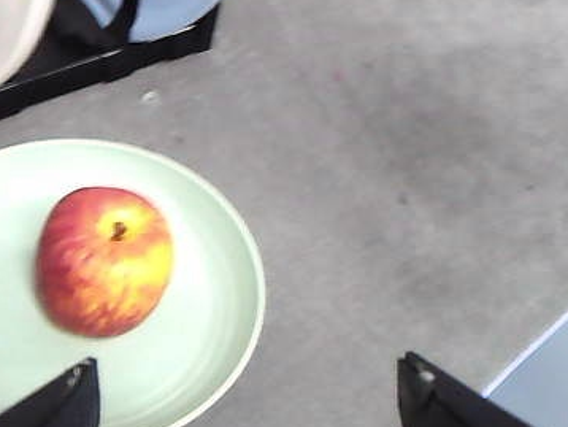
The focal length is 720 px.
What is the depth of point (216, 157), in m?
0.500
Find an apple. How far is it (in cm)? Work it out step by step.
Pixel: (105, 253)
Edge pixels: (104, 188), (104, 335)
Span in pixels = 335 - 188 = 147 px
Physical span ~ 7.7 cm
Depth = focal length * physical span / span in pixels = 720 * 7.7 / 147 = 37.7 cm
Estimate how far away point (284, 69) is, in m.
0.574
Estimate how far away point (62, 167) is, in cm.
44.3
